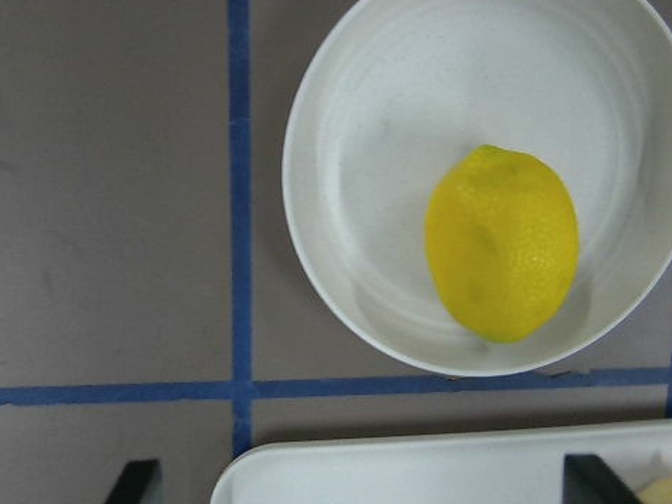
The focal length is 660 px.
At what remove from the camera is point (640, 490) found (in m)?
0.378

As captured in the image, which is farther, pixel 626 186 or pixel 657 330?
pixel 657 330

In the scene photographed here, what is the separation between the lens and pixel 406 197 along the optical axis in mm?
325

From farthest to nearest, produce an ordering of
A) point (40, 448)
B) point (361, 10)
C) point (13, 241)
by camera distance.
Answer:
point (40, 448), point (13, 241), point (361, 10)

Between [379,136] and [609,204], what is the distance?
4.87 inches

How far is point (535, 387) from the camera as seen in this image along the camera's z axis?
1.183 feet

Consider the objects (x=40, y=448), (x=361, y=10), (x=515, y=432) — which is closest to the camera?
(x=361, y=10)

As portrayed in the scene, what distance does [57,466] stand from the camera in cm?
33.3

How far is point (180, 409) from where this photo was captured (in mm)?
335

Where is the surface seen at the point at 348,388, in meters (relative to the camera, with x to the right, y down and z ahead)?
(0.007, 0.071, 0.346)

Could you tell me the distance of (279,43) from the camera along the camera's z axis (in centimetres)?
30.3

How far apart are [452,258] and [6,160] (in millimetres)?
207

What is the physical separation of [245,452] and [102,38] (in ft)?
0.709

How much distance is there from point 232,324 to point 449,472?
143 mm

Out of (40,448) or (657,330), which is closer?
(40,448)

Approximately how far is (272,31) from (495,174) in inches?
4.78

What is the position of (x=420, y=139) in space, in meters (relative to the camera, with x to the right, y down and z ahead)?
(0.041, -0.055, 0.319)

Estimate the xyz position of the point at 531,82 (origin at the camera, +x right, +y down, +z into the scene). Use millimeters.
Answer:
(94, -82, 321)

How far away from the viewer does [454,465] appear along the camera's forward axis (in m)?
0.360

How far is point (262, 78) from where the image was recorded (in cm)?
30.6

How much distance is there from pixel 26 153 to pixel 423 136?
18.7 centimetres

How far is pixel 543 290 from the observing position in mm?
278

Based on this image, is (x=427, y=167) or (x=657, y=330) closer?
(x=427, y=167)
